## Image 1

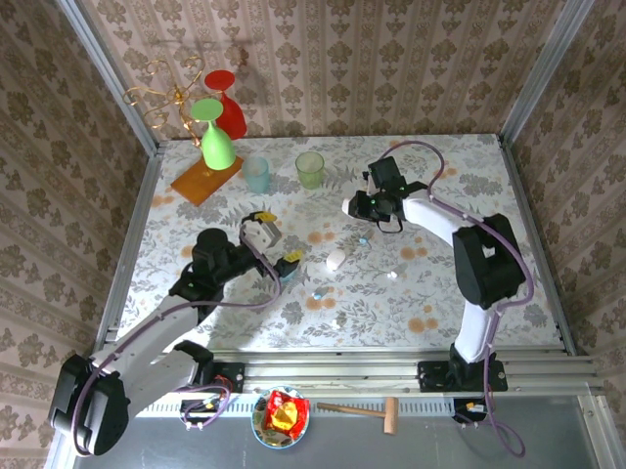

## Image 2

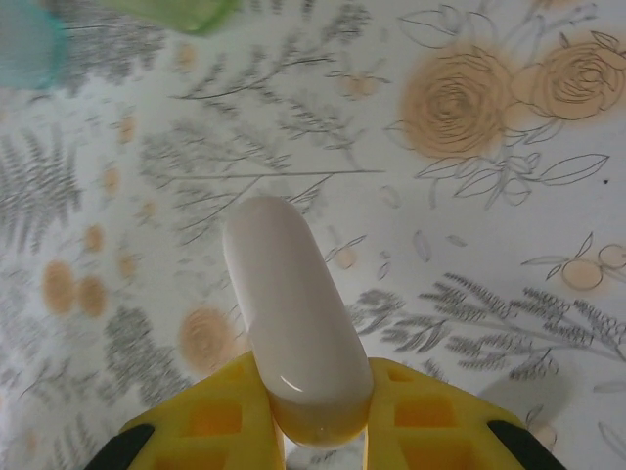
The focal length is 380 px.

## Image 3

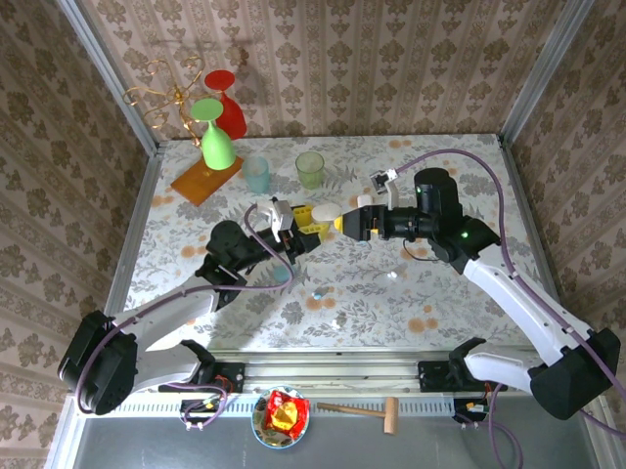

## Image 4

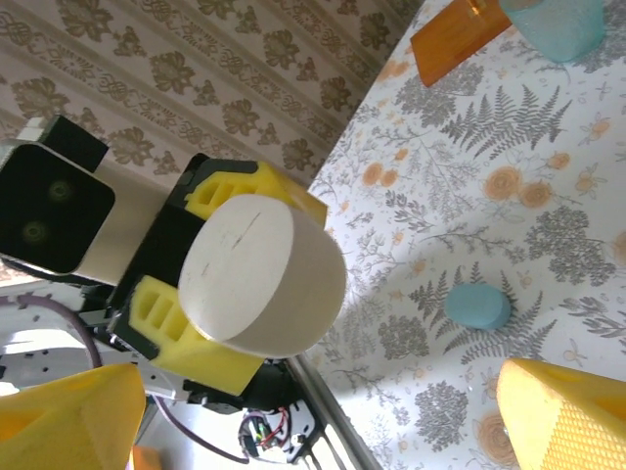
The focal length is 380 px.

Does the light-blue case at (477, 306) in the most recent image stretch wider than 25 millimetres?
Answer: yep
